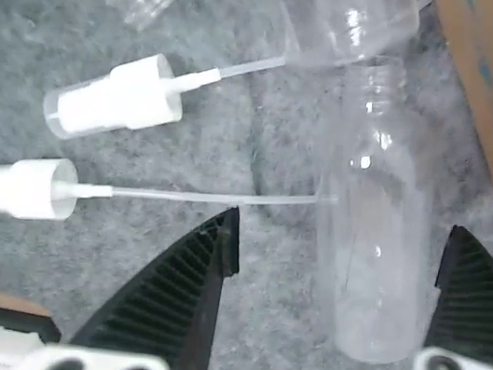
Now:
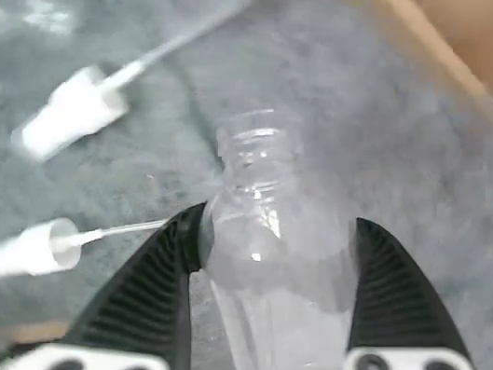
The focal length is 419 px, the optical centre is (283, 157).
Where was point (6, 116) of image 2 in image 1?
[37, 66]
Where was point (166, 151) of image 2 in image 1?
[205, 168]
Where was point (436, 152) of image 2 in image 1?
hidden
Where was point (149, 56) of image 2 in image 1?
[232, 65]
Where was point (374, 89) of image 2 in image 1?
[445, 183]
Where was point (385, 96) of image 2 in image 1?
[452, 194]
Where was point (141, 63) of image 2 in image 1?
[219, 70]
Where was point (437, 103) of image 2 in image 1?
out of view
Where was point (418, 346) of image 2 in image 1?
on the gripper
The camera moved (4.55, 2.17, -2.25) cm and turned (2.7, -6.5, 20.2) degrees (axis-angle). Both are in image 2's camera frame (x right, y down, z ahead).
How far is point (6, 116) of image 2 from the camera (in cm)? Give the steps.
Same point in image 1: (37, 66)
Lens distortion: small
Corrected for the turn = (37, 66) rotated by (-2.7, 6.5, -20.2) degrees = (86, 167)
Shift in x = 86 - 6 = 80 px
Pixels from centre = 86 - 283 = -197 px
Depth = (focal length * move right - pixels from centre * move ahead) / shift = (419 * 4.55 - (-197) * (-2.25)) / 80 = (1906.45 - 443.25) / 80 = 1463.2 / 80 = 18.3 cm
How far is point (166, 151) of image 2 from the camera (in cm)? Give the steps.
Same point in image 1: (205, 168)
Lens distortion: small
Corrected for the turn = (205, 168) rotated by (-2.7, 6.5, -20.2) degrees = (264, 205)
Shift in x = 264 - 166 = 98 px
Pixels from centre = 264 - 283 = -19 px
Depth = (focal length * move right - pixels from centre * move ahead) / shift = (419 * 4.55 - (-19) * (-2.25)) / 98 = (1906.45 - 42.75) / 98 = 1863.7 / 98 = 19.0 cm
